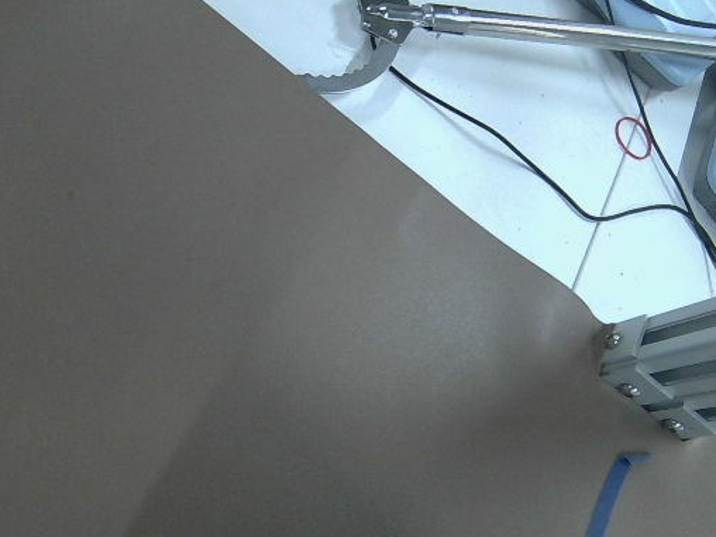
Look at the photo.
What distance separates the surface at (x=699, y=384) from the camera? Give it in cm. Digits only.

30.7

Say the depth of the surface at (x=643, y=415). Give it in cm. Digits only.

34.2

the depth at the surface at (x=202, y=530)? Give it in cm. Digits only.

23.1

